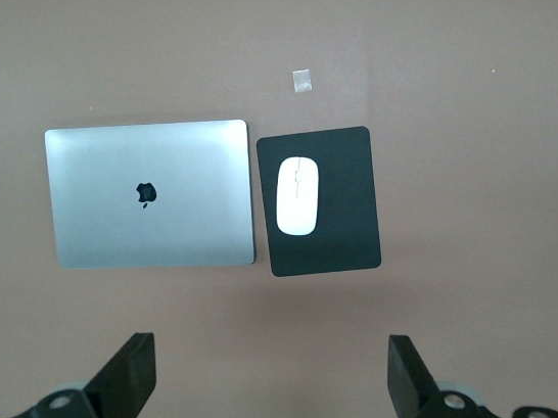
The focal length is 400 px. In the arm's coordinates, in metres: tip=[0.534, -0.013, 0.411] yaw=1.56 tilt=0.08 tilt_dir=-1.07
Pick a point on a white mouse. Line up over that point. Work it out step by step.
White mouse: at (297, 189)
Where the gripper would land: (311, 201)
Gap right in the image ≈ -0.019 m
Gap up in the image ≈ 0.018 m
Image right, in the arm's axes = (cos(yaw), sin(yaw)) = (cos(1.56), sin(1.56)) = (0.011, 1.000)
Image up, in the arm's axes = (-sin(yaw), cos(yaw)) = (-1.000, 0.011)
Move = gap right × image right + gap up × image up = -0.019 × (0.011, 1.000) + 0.018 × (-1.000, 0.011) = (-0.018, -0.019) m
New position = tip + move = (0.534, -0.013) + (-0.018, -0.019) = (0.516, -0.032) m
Length of the move = √((-0.018)² + (-0.019)²) = 0.026 m
Already lined up (within 0.02 m)? 0.026 ≥ 0.02, so no
